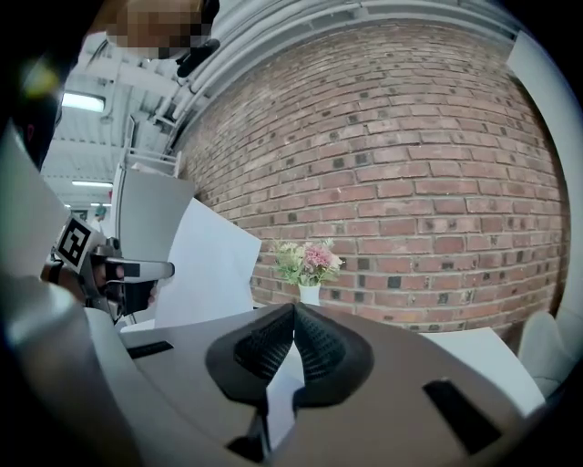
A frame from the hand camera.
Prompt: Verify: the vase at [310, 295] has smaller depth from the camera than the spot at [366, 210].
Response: yes

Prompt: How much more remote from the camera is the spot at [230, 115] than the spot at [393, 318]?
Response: 16.9 inches

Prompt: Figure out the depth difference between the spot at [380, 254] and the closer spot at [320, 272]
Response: 2.6 inches

